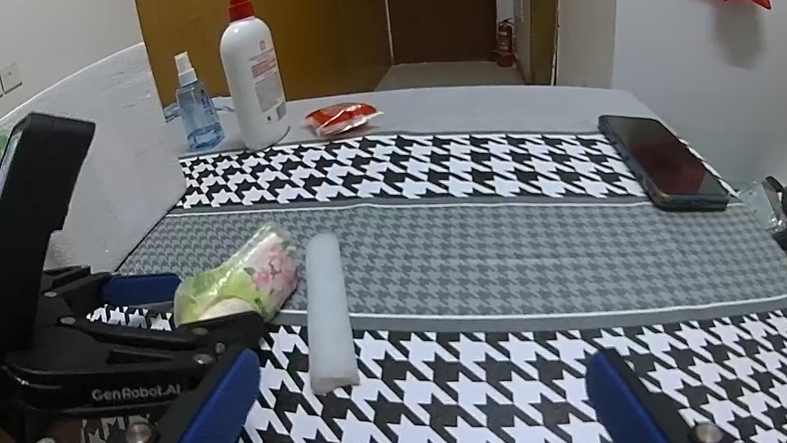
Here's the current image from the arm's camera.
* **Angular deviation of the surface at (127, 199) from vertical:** 1 degree
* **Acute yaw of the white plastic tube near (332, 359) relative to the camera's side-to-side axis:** 81 degrees
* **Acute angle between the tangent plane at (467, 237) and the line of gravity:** 90 degrees
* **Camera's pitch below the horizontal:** 35 degrees
